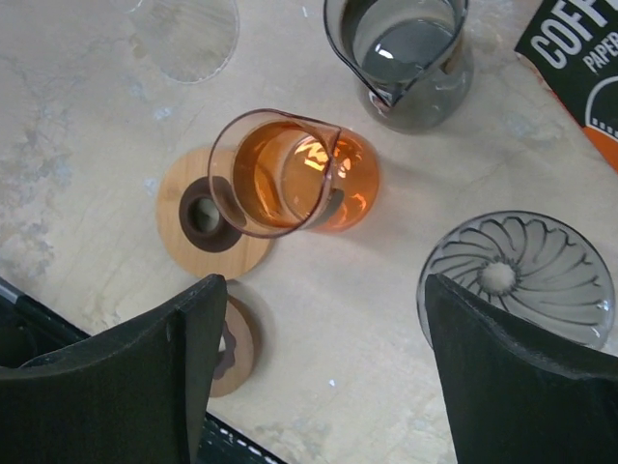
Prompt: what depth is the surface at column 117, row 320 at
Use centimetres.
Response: The surface at column 117, row 320 sits about 44.2 centimetres away.

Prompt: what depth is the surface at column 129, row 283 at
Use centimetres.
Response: The surface at column 129, row 283 sits about 43.3 centimetres away.

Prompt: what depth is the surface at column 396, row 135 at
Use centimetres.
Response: The surface at column 396, row 135 sits about 33.6 centimetres away.

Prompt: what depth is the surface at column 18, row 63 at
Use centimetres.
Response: The surface at column 18, row 63 sits about 45.2 centimetres away.

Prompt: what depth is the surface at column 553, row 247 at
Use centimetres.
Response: The surface at column 553, row 247 sits about 24.4 centimetres away.

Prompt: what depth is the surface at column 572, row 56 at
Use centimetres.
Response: The surface at column 572, row 56 sits about 25.0 centimetres away.

